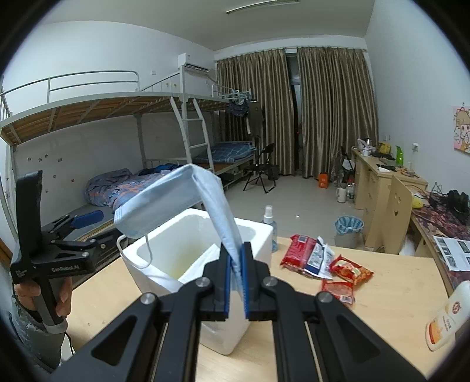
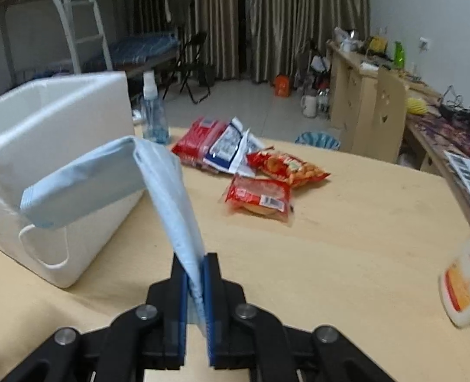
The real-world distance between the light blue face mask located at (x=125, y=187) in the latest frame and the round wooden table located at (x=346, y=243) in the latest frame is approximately 24.7 centimetres.
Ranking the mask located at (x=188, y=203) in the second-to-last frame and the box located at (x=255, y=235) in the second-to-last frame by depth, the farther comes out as the box.
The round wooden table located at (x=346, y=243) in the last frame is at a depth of 28.0 centimetres.
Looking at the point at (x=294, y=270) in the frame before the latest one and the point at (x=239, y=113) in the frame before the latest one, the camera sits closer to the point at (x=294, y=270) in the frame before the latest one.
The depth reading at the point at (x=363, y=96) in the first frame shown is 223.9 centimetres.
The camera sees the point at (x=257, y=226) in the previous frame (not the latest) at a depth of 27.8 centimetres.
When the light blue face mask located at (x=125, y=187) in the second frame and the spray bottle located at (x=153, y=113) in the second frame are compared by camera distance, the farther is the spray bottle.
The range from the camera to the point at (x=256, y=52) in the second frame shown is 310.4 centimetres.
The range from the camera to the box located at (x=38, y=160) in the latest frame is 15.2 centimetres.
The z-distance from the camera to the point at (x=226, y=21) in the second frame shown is 296.3 centimetres.
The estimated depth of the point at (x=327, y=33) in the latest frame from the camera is 275.4 centimetres.
